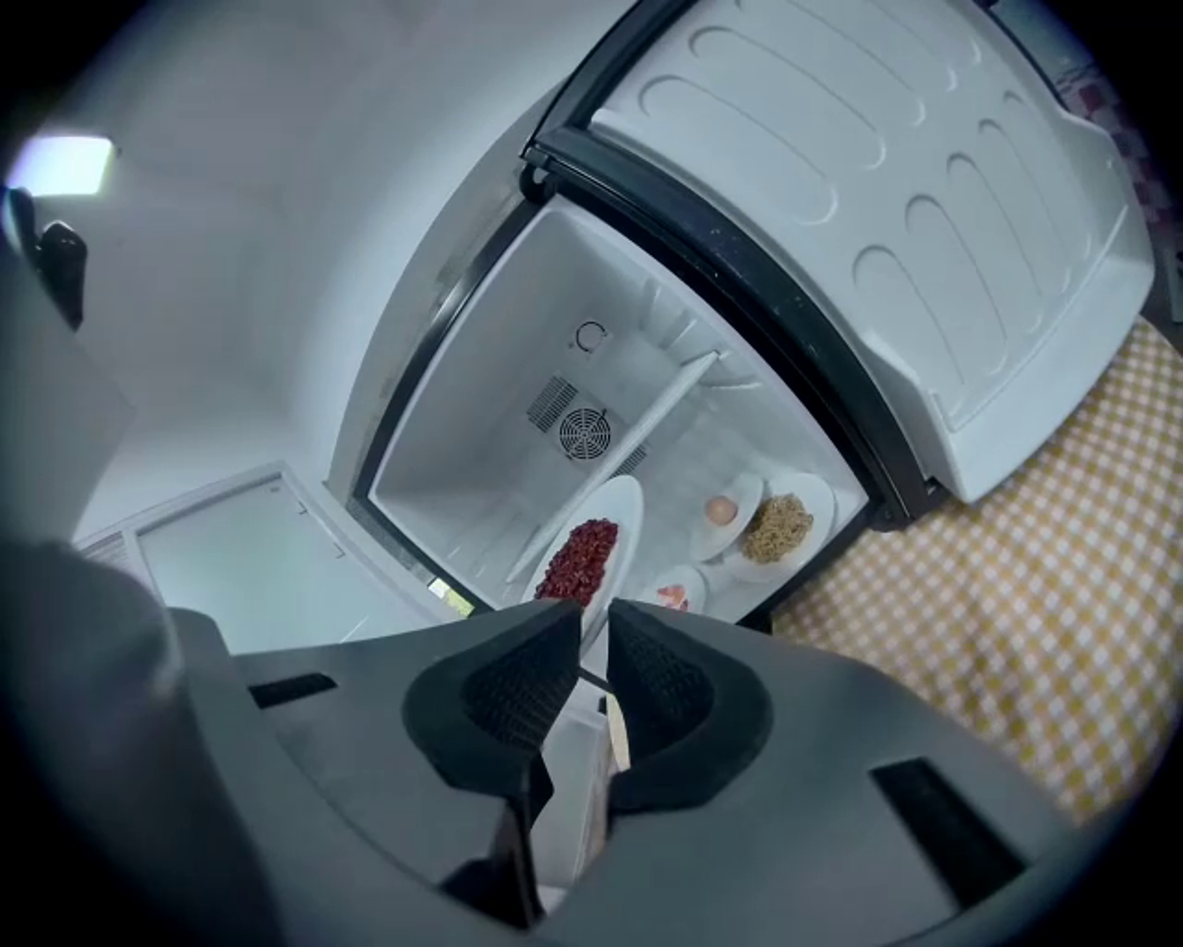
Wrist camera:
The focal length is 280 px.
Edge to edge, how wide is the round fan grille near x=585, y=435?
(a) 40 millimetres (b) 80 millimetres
b

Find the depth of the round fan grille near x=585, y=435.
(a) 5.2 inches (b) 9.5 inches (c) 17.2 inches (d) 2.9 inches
c

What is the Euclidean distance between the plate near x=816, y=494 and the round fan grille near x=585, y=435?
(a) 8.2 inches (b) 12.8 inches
b

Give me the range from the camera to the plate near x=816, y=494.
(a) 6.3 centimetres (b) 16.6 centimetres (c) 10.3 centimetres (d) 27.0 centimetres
d

